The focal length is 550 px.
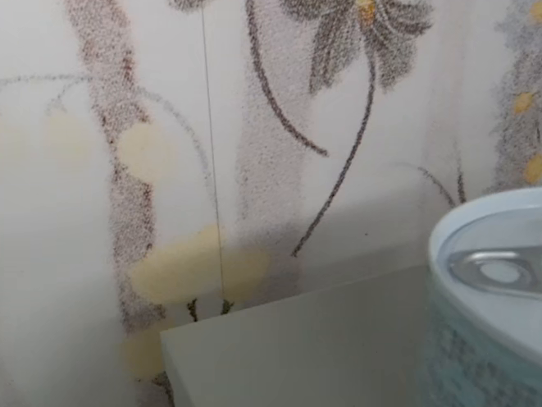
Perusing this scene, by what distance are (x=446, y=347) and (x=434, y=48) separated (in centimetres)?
26.9

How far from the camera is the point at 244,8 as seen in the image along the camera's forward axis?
297 millimetres

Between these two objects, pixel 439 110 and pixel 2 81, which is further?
pixel 439 110

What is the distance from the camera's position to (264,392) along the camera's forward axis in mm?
188

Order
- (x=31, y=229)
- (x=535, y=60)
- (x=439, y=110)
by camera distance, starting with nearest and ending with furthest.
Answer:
(x=31, y=229), (x=439, y=110), (x=535, y=60)

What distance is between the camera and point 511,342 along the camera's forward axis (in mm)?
115

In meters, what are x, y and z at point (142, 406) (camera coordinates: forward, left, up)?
(0.344, 0.082, -0.122)

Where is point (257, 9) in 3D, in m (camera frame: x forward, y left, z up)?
(0.301, 0.010, 0.096)

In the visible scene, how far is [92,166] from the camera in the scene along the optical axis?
0.280m

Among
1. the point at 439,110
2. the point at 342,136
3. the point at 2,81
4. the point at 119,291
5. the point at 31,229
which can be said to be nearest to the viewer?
the point at 2,81

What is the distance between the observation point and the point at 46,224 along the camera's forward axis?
27.5 cm

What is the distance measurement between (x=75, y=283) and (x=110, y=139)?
0.263 ft

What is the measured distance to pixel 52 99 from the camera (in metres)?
0.257

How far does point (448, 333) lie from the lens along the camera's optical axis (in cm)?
12.9

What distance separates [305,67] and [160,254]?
0.128 m

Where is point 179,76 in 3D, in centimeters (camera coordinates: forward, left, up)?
(29.0, 4.9, 6.3)

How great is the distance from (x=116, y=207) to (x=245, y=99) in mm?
90

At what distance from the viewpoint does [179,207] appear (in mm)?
315

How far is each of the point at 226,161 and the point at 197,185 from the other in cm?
2.1

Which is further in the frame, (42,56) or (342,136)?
(342,136)

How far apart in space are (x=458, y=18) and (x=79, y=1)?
0.744ft

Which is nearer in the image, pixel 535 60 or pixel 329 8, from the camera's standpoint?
pixel 329 8

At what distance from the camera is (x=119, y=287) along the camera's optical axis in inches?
12.24
